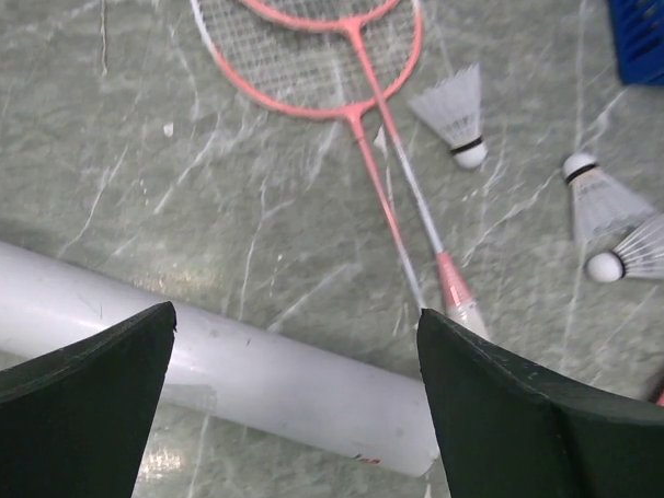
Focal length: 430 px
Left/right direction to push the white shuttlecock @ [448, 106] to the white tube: left.
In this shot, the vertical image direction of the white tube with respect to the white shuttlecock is down.
